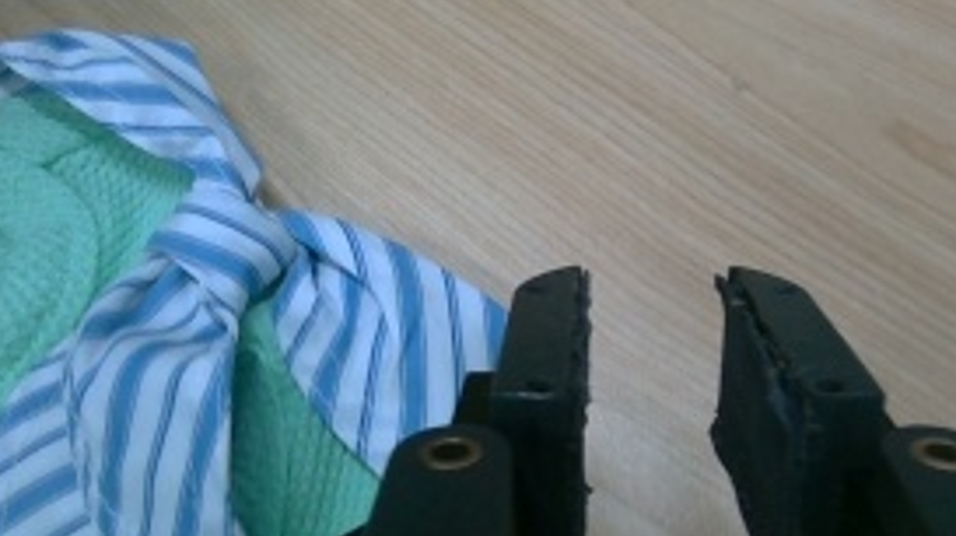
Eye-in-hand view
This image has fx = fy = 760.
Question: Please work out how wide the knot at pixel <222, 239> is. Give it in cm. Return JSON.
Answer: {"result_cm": 2.3}

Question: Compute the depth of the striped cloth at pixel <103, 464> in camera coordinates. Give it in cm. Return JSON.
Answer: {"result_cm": 12.4}

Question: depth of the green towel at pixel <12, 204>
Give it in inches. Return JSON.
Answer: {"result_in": 6.4}

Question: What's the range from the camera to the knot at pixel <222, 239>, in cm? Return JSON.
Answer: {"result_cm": 14.3}

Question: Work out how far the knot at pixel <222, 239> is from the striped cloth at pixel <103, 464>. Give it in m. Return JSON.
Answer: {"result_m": 0.044}

